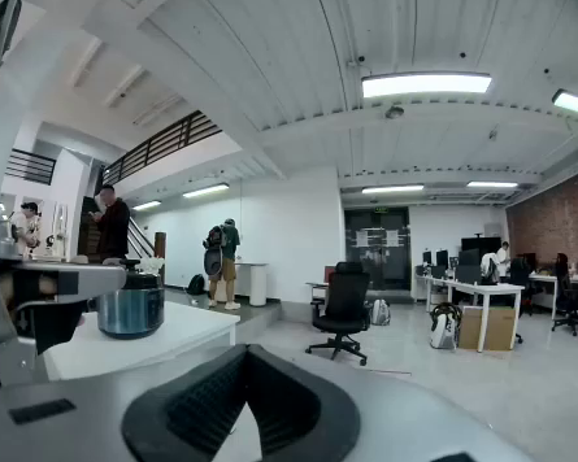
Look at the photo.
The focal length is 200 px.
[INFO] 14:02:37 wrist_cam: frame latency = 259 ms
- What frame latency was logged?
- The logged frame latency was 259 ms.
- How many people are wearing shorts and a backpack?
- There is one person wearing shorts and a backpack.
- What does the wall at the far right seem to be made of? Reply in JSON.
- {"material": "brick"}
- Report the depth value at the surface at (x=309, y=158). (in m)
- About 3.47 m.
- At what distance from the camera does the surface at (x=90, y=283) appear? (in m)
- About 0.11 m.
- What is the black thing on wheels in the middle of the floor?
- An office chair
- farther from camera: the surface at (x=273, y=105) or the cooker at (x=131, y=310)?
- The surface at (x=273, y=105).
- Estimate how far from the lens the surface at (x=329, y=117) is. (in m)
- About 2.33 m.
